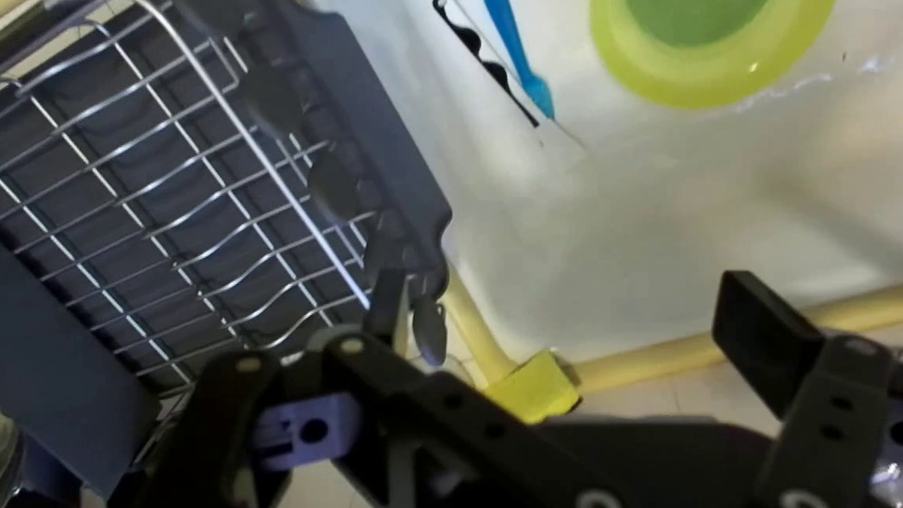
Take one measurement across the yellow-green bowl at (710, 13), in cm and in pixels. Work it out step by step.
True size ≈ 18.4 cm
Edges: (591, 27), (822, 27)
Size in the image = 822 − 591 = 231 px
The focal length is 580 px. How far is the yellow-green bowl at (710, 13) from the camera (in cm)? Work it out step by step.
Depth = focal length × true size ÷ size in the image = 580 × 18.4 ÷ 231 = 46.2 cm
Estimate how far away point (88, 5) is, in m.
0.315
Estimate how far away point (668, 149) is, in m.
0.583
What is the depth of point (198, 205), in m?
0.448
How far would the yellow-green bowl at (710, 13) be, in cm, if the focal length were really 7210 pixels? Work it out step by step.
Depth = focal length × true size ÷ size in the image = 7210 × 18.4 ÷ 231 = 574.3 cm
